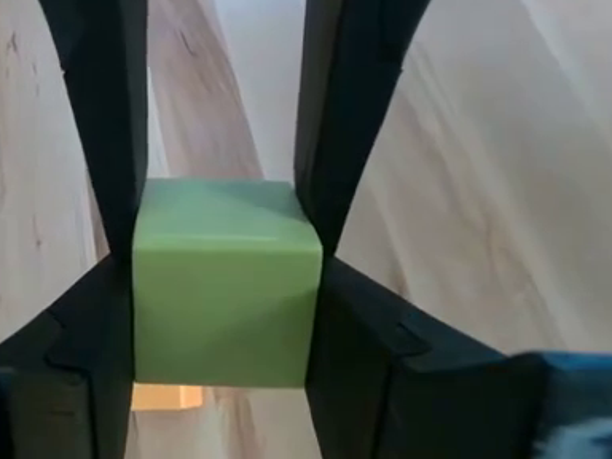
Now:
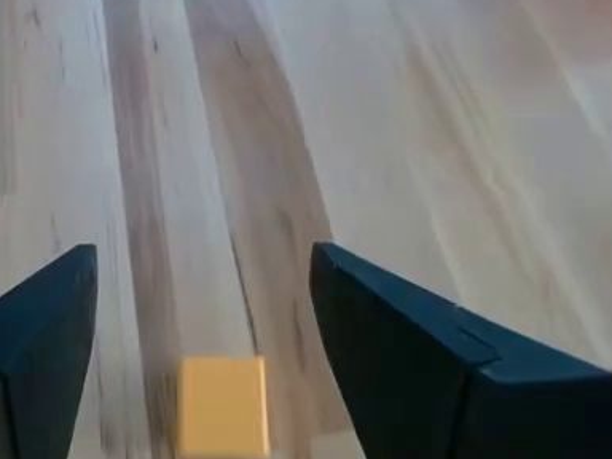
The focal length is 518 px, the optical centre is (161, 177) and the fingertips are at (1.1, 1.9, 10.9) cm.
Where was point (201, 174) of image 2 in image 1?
[153, 159]
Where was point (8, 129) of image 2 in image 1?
out of view
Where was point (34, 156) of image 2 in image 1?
[18, 169]
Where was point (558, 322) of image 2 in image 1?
[498, 262]
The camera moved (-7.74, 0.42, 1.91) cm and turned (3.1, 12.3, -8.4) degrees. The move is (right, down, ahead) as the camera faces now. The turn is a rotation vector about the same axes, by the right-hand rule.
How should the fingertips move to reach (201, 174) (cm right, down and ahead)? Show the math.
Same point in image 1: (153, 159)
Lens distortion: small
With the camera's turn undone = (153, 159) rotated by (-3.1, -12.3, 8.4) degrees = (41, 178)
Disparity in x = 41 - 201 = -160 px
Pixels from centre = 41 - 161 = -120 px
Depth = (focal length · move right - pixels from centre · move ahead) / disparity = (518 · (-7.74) - (-120) · 1.91) / (-160) = (-4009.32 - (-229.2)) / (-160) = -3780.12 / (-160) = 23.6 cm
Right of the camera = (x - centre x) · depth / focal length = (201 - 161) · 23.6 / 518 = 1.8 cm
Down from the camera = (y - centre y) · depth / focal length = (174 - 177) · 23.6 / 518 = -0.1 cm
Offset = (right, down, depth) - fingertips = (1.8, -0.1, 23.6) - (1.1, 1.9, 10.9) = (0.7, -2.0, 12.7) cm
Is that point where the fingertips would close? no
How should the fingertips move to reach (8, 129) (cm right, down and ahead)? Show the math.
Same point in image 1: out of view, so can't triangulate
Depth ≈ 24.9 cm
Right of the camera = (x - centre x) · depth / focal length = (8 - 161) · 24.9 / 518 = -7.4 cm
Down from the camera = (y - centre y) · depth / focal length = (129 - 177) · 24.9 / 518 = -2.3 cm
Offset = (right, down, depth) - fingertips = (-7.4, -2.3, 24.9) - (1.1, 1.9, 10.9) = (-8.5, -4.2, 14.0) cm
Is that point where the fingertips would close? no
